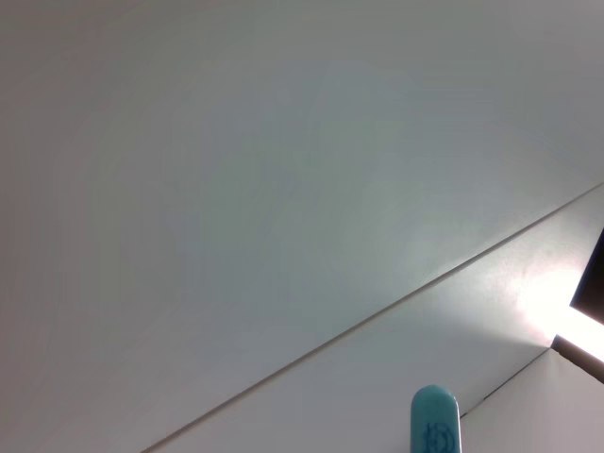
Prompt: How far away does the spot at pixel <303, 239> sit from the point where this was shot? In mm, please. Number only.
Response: 464

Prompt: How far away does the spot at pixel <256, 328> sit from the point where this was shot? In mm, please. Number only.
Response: 485

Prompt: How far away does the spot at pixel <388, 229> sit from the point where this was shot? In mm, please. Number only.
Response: 533

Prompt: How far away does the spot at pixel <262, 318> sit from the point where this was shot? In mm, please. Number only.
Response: 483

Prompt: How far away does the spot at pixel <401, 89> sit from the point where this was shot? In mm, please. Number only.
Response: 449

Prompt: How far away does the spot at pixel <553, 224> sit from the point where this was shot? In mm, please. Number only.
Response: 763

